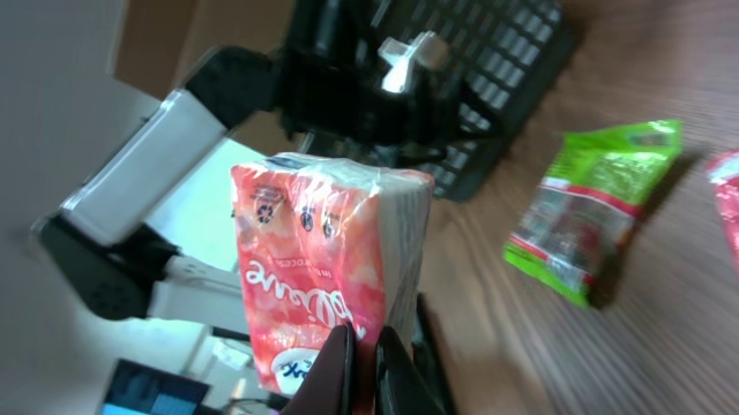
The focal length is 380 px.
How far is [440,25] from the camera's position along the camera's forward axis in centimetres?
51.1

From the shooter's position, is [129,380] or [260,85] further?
[129,380]

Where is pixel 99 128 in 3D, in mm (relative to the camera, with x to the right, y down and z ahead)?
(-1596, -467, 2224)

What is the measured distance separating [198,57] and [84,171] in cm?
197.0

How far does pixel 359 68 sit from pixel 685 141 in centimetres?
29.6

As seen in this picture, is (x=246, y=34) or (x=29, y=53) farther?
(x=29, y=53)

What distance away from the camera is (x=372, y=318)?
0.090 m

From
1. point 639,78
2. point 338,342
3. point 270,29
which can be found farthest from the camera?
point 270,29

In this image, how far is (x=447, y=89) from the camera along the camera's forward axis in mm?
344

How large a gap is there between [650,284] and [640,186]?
8.5cm

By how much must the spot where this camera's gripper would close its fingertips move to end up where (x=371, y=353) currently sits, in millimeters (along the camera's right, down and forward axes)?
(1, 1, -4)

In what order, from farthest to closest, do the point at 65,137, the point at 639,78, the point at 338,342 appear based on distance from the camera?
the point at 65,137 > the point at 639,78 > the point at 338,342

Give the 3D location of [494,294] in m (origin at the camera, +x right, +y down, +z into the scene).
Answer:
(0.159, 0.109, 0.462)

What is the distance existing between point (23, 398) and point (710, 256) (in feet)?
15.529

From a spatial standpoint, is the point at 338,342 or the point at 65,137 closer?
the point at 338,342

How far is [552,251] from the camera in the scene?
367 millimetres

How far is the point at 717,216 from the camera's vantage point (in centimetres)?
27.8

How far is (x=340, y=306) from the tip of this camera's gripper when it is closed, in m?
0.012

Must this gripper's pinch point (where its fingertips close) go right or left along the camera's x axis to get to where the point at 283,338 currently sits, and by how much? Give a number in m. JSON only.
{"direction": "left", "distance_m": 0.025}

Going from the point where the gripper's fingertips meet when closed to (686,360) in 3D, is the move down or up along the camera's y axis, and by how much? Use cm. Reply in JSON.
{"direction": "down", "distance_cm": 7.2}

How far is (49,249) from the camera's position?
34.2cm

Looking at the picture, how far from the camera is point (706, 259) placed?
10.70 inches

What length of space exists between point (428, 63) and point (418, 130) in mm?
91

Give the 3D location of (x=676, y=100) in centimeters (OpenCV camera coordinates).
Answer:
(29.3, -10.0, 35.0)

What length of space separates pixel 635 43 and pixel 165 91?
1.015 meters

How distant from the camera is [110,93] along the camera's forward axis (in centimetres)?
213.2

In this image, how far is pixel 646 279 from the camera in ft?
0.996
